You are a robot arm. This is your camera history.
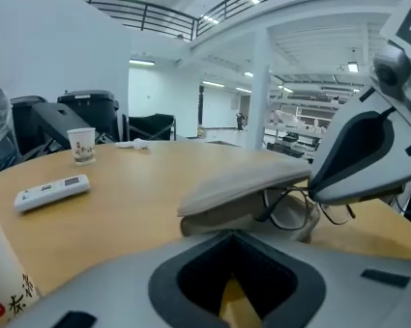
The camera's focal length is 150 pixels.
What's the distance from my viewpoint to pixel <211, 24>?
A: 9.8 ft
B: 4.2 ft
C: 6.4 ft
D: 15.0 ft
A
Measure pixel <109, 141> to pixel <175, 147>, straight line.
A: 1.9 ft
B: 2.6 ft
A
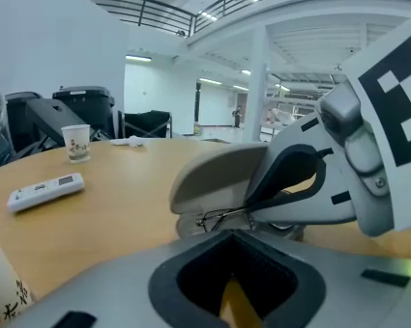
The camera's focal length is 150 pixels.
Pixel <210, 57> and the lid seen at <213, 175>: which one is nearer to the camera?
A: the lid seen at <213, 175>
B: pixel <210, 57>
A
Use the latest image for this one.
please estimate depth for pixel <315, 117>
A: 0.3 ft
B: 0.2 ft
A
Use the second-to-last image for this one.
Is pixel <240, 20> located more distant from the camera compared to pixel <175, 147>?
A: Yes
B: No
A
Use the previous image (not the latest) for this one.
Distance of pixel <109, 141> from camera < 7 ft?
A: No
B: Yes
B
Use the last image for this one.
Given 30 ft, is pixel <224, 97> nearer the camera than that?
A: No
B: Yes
B
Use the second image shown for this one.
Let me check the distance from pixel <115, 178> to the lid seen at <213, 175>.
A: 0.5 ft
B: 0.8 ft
B
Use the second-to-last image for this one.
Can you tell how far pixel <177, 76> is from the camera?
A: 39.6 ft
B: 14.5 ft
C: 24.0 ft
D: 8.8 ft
B
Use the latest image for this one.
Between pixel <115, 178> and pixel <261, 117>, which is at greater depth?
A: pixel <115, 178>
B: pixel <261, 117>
B
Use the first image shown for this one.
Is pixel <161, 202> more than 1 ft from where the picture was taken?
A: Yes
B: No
B
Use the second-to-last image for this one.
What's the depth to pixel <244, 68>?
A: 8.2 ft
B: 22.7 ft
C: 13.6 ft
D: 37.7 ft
C
